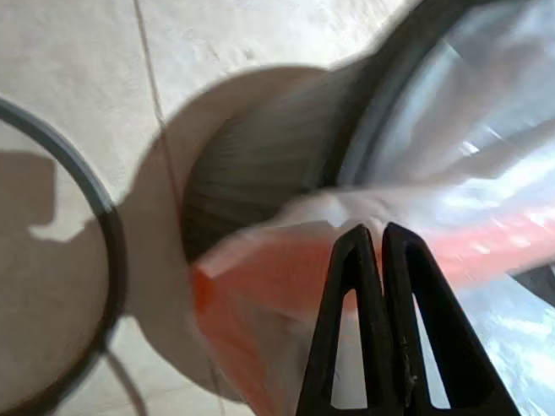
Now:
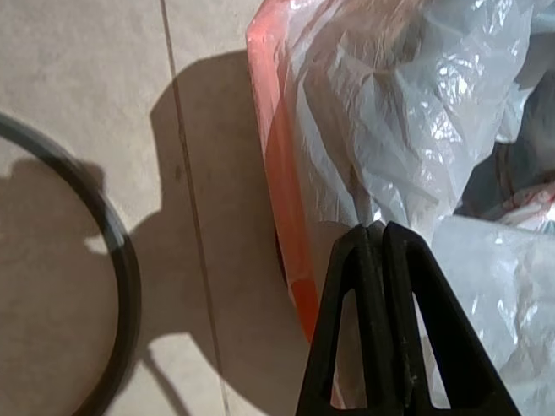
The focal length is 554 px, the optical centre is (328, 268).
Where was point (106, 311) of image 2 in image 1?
[96, 272]
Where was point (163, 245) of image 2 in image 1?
[147, 210]
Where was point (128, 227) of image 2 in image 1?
[114, 197]
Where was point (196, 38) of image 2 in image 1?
[167, 21]
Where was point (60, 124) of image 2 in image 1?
[45, 103]
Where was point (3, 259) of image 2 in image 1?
[0, 228]
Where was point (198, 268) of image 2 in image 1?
[178, 231]
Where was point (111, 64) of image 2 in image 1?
[89, 46]
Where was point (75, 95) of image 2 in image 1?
[57, 76]
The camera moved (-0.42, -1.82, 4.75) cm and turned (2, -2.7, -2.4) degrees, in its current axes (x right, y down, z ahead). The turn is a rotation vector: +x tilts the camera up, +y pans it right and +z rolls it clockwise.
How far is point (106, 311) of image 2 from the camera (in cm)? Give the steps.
Same point in image 1: (96, 272)
Lens distortion: small
Corrected for the turn = (96, 272) rotated by (-2, 2.7, 2.4) degrees = (126, 282)
Parallax in y = 282 − 311 = -29 px
Pixels from centre = 282 − 268 = 14 px
Depth = (focal length × move down − pixels from centre × move ahead) ÷ parallax = (554 × (-1.82) − 14 × 4.75) ÷ (-29) = (-1008.28 − 66.5) ÷ (-29) = -1074.78 ÷ (-29) = 37.1 cm
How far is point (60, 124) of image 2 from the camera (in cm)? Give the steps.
Same point in image 1: (45, 103)
Lens distortion: small
Corrected for the turn = (45, 103) rotated by (-2, 2.7, 2.4) degrees = (86, 116)
Parallax in x = 86 − 60 = 26 px
Pixels from centre = 86 − 328 = -242 px
Depth = (focal length × move right − pixels from centre × move ahead) ÷ parallax = (554 × (-0.42) − (-242) × 4.75) ÷ 26 = (-232.68 − (-1149.5)) ÷ 26 = 916.82 ÷ 26 = 35.3 cm
